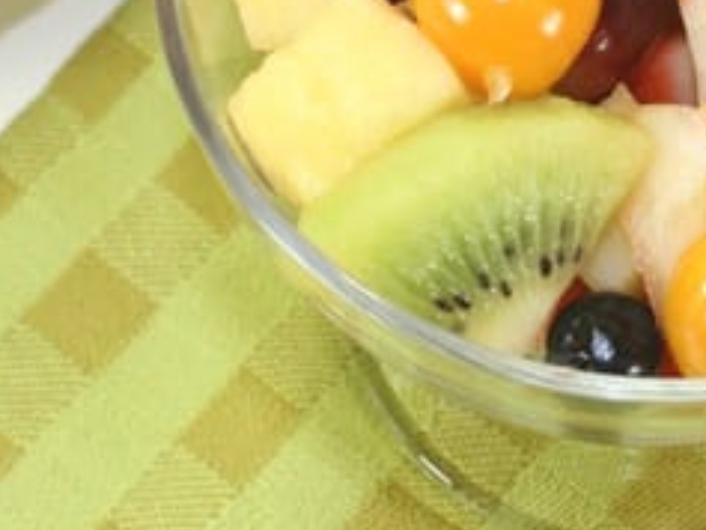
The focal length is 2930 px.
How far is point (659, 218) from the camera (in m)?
0.324
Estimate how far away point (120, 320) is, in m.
0.368
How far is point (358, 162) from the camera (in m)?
0.321
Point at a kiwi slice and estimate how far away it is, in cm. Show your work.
Location: (481, 212)
Opposite edges: (338, 263), (647, 153)
Apparent size = √((647 - 338)² + (263 - 153)²) = 328 px
Physical size ≈ 3.6 cm
Depth = focal length · physical size / apparent size = 2930 · 3.6 / 328 = 32.2 cm
